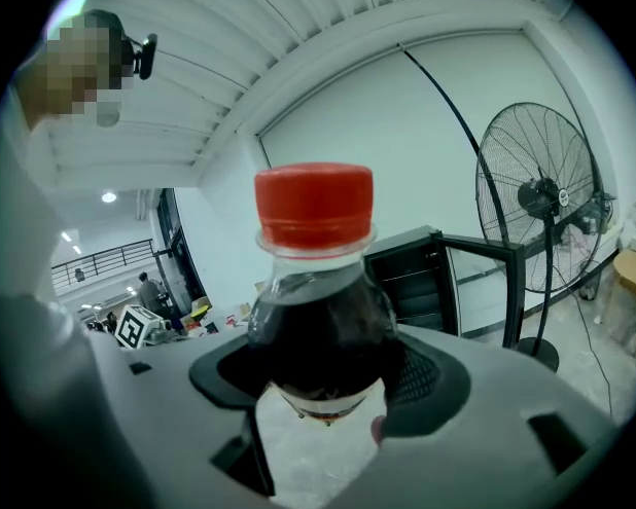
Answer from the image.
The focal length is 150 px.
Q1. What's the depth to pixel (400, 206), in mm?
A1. 1083 mm

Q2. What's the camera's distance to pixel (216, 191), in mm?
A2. 1766 mm

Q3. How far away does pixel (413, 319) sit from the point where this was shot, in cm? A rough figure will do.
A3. 100 cm

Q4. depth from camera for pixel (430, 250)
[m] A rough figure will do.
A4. 0.63 m

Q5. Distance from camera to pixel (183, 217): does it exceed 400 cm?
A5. No

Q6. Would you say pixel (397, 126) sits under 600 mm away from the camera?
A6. No

